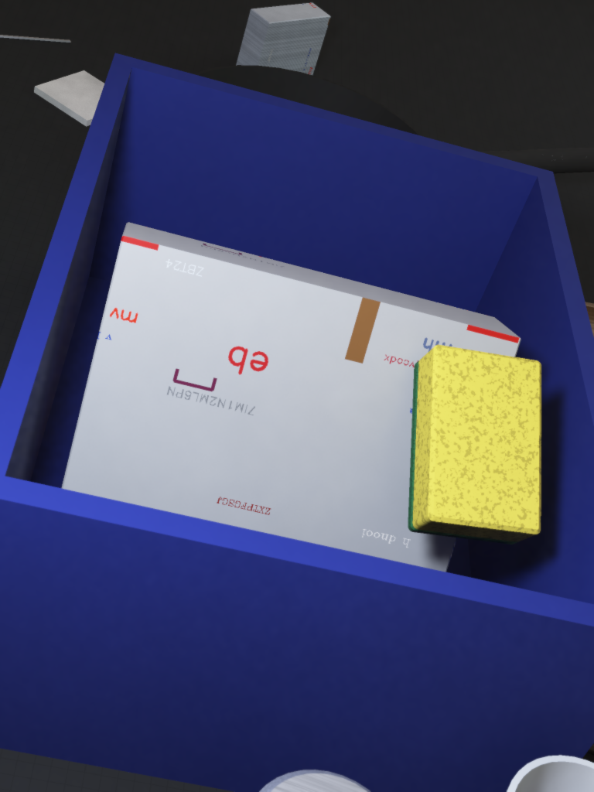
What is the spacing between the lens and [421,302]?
2.199 feet

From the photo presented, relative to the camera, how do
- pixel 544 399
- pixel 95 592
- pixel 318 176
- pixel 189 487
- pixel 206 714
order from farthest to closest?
pixel 318 176 → pixel 544 399 → pixel 189 487 → pixel 206 714 → pixel 95 592

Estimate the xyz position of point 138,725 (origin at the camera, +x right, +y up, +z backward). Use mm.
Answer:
(-74, -154, -581)

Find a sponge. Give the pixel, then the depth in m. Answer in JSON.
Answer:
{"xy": [476, 446], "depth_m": 0.602}

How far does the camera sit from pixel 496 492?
23.53 inches

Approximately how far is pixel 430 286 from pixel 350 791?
1.528 ft

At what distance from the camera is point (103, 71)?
1127mm

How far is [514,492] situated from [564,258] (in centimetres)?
20.8

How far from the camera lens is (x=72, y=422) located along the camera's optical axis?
2.536 feet

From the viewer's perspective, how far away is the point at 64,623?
53.6cm

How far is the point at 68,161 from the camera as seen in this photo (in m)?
1.00

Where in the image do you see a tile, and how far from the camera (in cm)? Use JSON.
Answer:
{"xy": [73, 95], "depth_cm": 106.9}

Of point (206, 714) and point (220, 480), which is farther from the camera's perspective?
point (220, 480)

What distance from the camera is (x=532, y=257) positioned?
0.80 meters

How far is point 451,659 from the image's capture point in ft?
1.78

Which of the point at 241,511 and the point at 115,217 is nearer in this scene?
the point at 241,511

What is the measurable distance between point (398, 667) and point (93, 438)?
0.20m

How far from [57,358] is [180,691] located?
0.23 meters

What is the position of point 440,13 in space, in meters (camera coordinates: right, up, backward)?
(0.168, 0.449, -1.455)
